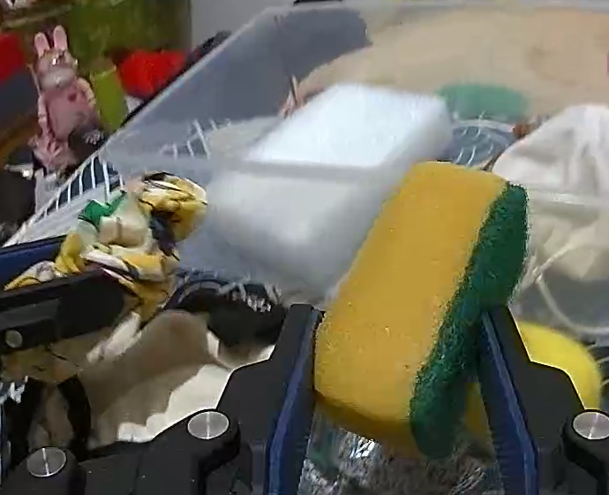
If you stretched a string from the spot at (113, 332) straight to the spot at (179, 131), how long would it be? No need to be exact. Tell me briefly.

~14 cm

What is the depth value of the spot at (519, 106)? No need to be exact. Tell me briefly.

28 cm or so.

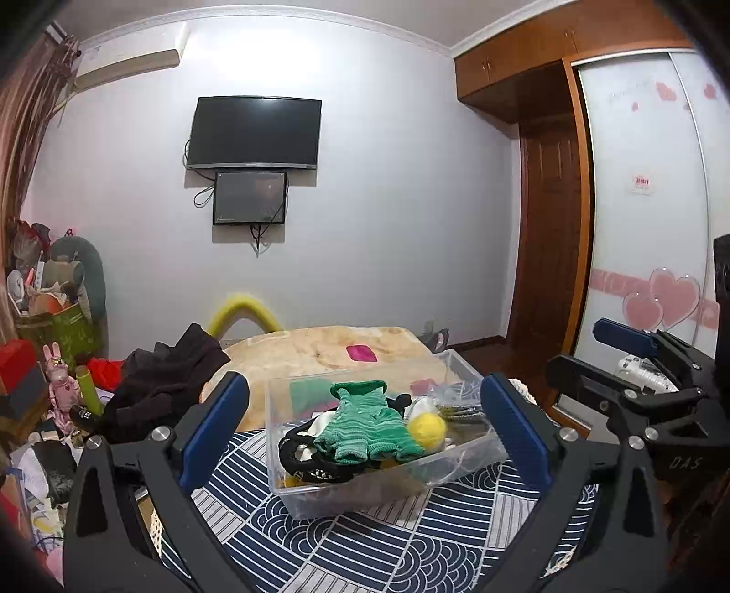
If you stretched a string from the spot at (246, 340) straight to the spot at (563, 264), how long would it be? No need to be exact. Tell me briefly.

~204 cm

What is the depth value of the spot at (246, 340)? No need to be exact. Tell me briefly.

90 cm or so.

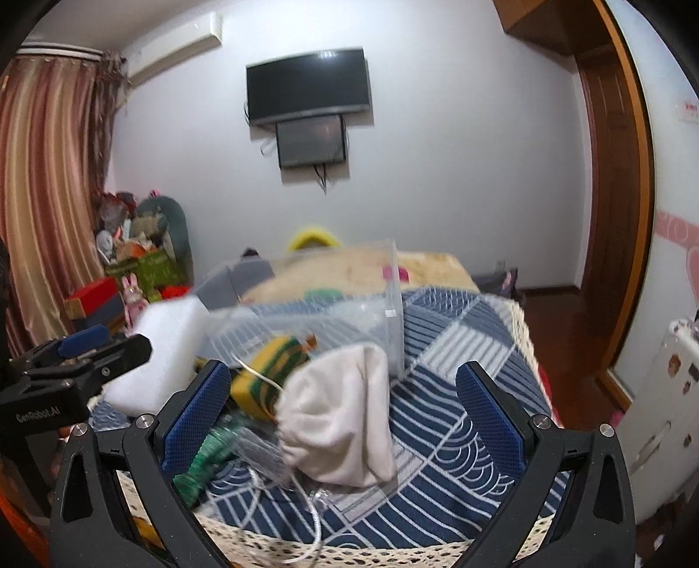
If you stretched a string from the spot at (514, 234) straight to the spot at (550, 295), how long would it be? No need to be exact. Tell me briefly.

~67 cm

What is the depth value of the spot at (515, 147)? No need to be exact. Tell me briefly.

130 cm or so.

